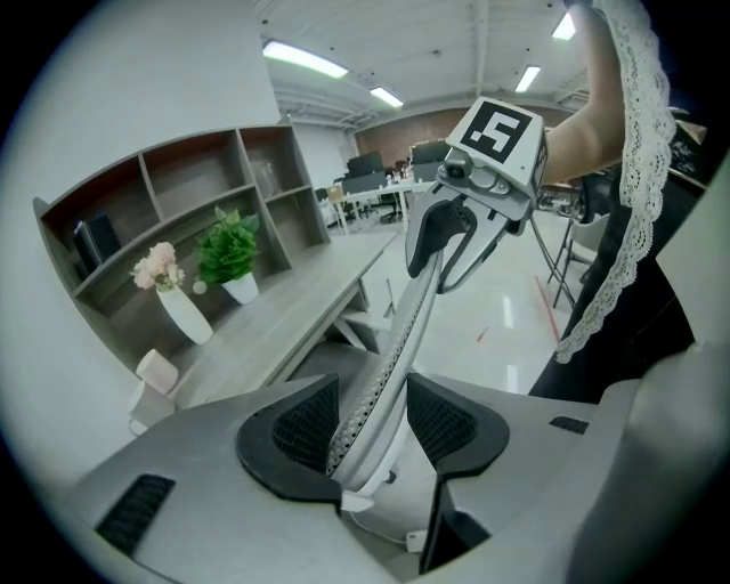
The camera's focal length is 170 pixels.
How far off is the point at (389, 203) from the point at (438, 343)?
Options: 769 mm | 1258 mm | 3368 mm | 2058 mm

3368 mm

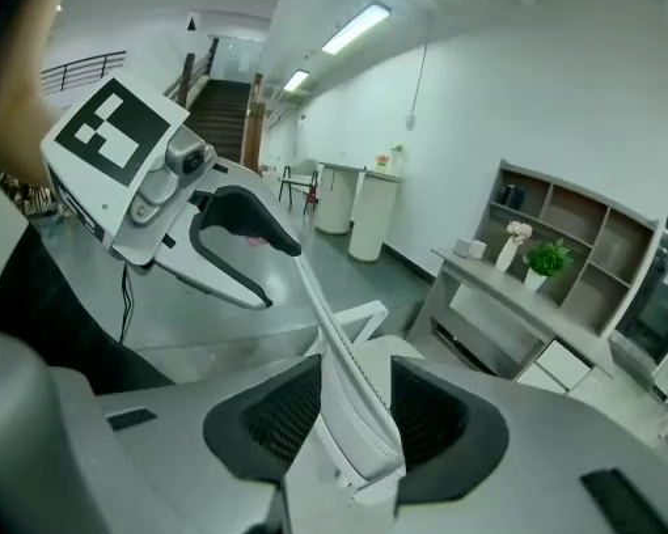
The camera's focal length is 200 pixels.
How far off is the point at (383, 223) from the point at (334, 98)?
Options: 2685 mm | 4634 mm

2685 mm

